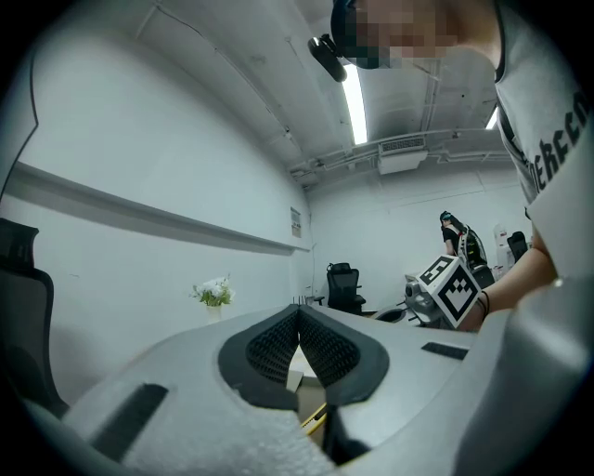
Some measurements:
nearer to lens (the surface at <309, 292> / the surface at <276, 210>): The surface at <276, 210>.
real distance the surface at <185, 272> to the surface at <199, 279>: 14cm.
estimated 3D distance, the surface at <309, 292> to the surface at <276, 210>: 183cm.
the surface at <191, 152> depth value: 98cm.
